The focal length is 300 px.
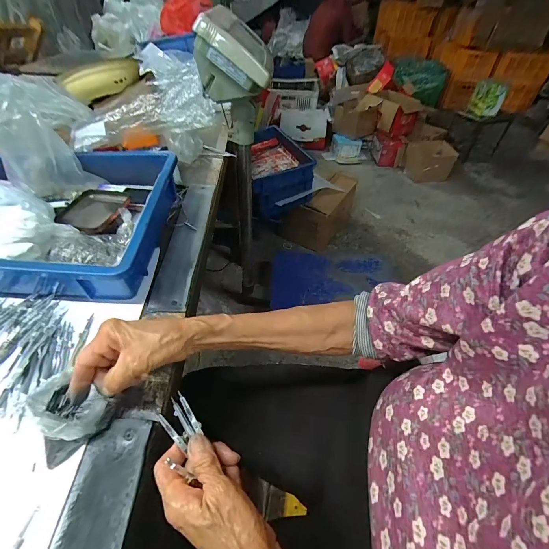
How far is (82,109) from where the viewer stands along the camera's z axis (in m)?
0.810

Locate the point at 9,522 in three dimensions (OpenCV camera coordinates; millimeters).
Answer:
(-221, 207, 252)

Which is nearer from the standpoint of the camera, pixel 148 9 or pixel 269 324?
pixel 269 324

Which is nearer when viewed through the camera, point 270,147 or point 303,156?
point 303,156

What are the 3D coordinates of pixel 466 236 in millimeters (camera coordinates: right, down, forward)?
(1104, -219, 1739)

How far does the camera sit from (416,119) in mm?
2210

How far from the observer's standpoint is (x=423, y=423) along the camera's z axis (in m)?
0.263

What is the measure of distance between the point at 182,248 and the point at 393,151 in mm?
2223

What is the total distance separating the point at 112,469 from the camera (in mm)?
269

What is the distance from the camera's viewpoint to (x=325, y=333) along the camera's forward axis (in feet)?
1.144

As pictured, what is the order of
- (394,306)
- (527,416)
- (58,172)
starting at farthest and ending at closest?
(58,172) → (394,306) → (527,416)

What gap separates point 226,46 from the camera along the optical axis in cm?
60.4

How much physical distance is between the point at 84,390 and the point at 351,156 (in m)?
2.665

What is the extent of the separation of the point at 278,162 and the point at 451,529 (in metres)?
1.499

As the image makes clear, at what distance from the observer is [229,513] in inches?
8.43

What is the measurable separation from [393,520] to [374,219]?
1.754 metres

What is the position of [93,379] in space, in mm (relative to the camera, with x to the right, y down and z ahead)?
(-176, 102, 295)

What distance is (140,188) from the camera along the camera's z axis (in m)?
0.592

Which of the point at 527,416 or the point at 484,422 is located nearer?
the point at 527,416

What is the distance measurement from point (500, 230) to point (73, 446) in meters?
2.175

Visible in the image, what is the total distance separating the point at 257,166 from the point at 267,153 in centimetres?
19.4

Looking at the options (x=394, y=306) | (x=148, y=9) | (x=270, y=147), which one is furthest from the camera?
(x=148, y=9)

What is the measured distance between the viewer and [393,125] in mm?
2164
